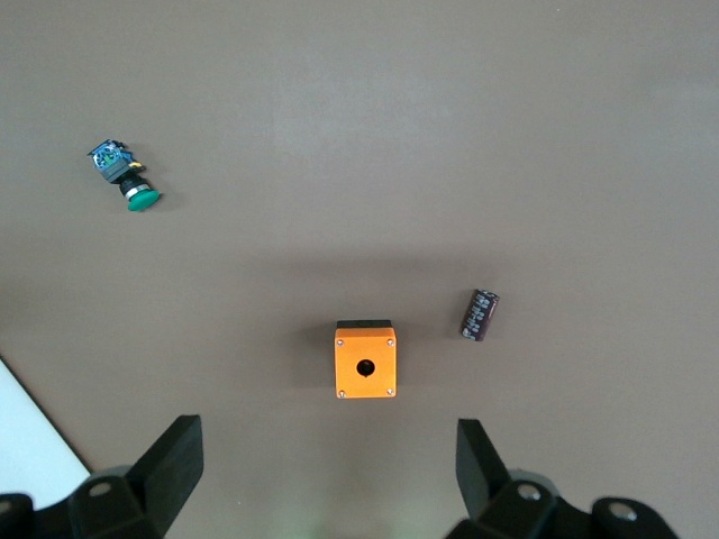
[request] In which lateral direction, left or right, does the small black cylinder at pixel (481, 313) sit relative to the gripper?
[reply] right
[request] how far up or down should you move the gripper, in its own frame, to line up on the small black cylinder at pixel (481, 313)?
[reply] down 1.5 inches
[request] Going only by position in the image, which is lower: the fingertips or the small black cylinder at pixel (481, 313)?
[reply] the fingertips
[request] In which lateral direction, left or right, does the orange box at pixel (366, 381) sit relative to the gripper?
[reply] right
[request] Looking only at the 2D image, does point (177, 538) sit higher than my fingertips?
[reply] no
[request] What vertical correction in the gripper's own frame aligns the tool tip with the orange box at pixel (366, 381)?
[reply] down 4.4 inches
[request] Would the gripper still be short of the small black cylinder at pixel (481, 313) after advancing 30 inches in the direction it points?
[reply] no
